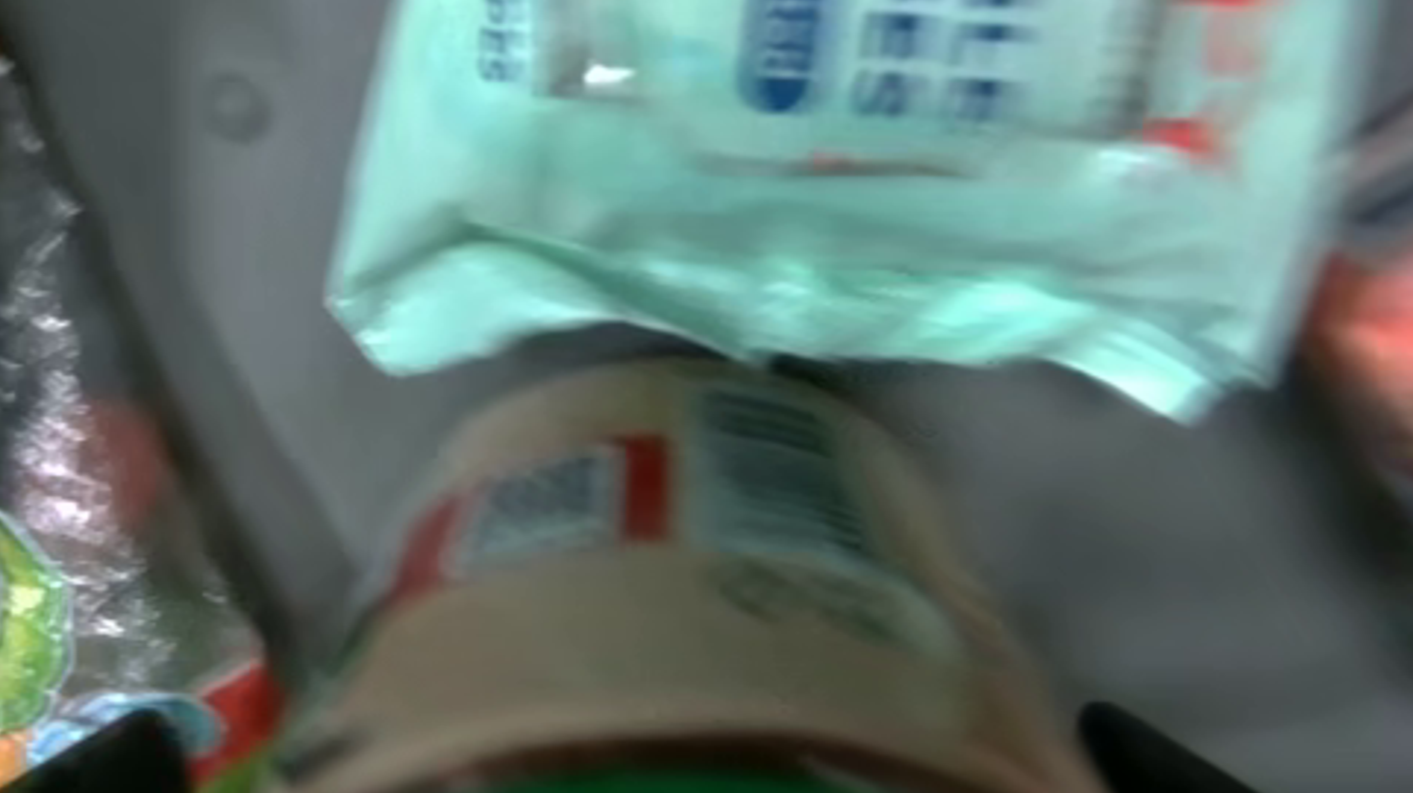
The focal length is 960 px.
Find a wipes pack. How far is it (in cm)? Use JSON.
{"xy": [915, 127], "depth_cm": 6.2}
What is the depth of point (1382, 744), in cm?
11.3
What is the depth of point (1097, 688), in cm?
11.4
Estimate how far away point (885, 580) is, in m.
0.067
